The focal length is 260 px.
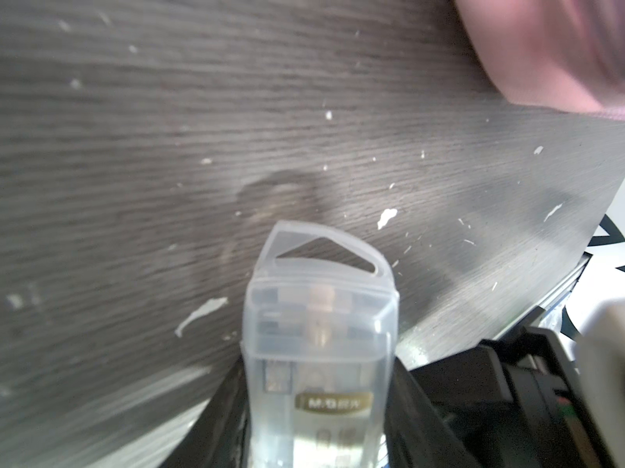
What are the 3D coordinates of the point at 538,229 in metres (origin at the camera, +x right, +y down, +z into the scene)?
(0.205, -0.004, 0.237)

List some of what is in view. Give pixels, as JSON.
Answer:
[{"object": "case", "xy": [320, 324]}]

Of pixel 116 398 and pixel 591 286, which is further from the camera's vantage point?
pixel 591 286

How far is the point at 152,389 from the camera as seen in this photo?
78mm

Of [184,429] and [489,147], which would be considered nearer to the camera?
[184,429]

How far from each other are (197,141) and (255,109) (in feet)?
0.050

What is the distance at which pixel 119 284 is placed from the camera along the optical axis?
0.201ft

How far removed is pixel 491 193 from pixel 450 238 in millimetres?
38

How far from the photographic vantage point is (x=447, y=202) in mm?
129

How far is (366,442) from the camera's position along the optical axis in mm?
81

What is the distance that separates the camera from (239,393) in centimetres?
7.6

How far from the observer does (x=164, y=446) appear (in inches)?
3.55

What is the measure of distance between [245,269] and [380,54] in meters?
0.071

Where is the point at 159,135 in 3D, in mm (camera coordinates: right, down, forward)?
(-31, -19, 54)

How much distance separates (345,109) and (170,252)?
0.060 meters

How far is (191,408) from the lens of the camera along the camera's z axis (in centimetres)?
9.0

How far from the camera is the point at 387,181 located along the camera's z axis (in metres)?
0.098

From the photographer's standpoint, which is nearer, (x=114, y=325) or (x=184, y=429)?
(x=114, y=325)
